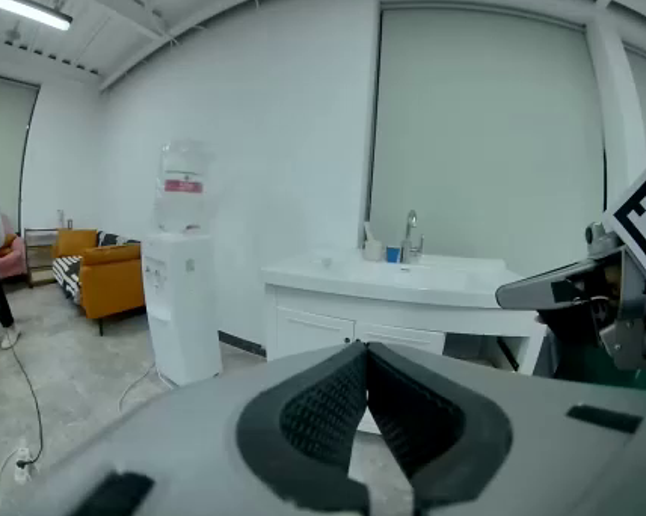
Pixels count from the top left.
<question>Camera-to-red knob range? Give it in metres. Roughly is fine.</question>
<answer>I can't see the red knob here.</answer>
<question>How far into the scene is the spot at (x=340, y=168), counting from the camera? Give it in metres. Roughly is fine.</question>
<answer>approximately 1.18 m</answer>
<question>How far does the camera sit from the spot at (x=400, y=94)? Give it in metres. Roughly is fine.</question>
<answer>approximately 1.13 m</answer>
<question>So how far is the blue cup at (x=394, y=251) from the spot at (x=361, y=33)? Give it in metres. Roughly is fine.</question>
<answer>approximately 1.39 m</answer>
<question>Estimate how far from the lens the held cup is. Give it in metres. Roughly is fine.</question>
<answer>I can't tell, because I don't see any held cup.</answer>
